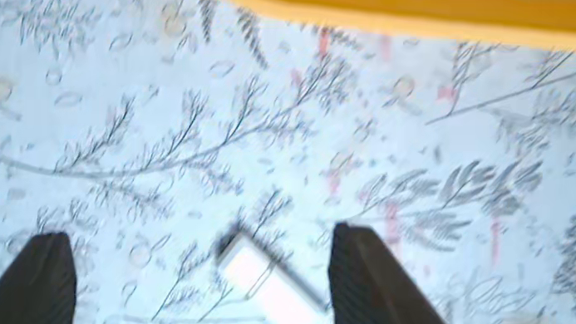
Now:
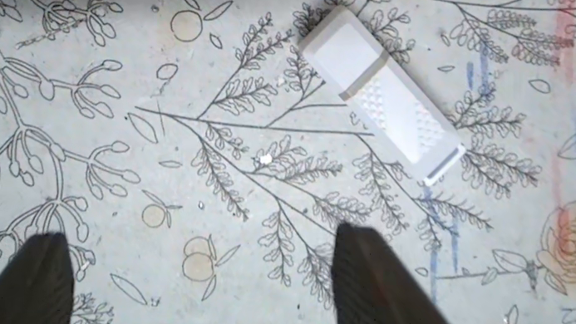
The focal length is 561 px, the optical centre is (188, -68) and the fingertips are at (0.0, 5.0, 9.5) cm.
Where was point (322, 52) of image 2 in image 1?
[232, 265]
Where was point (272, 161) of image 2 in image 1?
out of view
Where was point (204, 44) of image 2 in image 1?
[153, 267]
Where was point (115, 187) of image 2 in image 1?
out of view
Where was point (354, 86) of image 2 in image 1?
[255, 286]
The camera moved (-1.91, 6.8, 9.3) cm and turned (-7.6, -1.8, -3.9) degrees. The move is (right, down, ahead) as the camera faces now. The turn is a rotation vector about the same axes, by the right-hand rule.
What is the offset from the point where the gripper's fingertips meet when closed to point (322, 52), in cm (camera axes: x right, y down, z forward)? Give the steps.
Match in image 1: (232, 265)
Lens distortion: small, but non-square pixels can throw off triangulation
Depth by eye ≈ 15.0 cm
Right of the camera ≈ 3.6 cm
Down from the camera ≈ 3.0 cm
Offset = (right, down, depth) - fingertips = (3.6, 3.0, 15.0) - (0.0, 5.0, 9.5) = (3.6, -2.0, 5.5) cm
Would closing now pinch that exact spot? no
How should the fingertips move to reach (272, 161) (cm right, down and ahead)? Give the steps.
Match in image 1: out of view, so can't triangulate
Depth by eye ≈ 16.2 cm
Right of the camera ≈ 2.4 cm
Down from the camera ≈ 6.2 cm
Offset = (right, down, depth) - fingertips = (2.4, 6.2, 16.2) - (0.0, 5.0, 9.5) = (2.4, 1.2, 6.7) cm
Would closing now pinch that exact spot? no
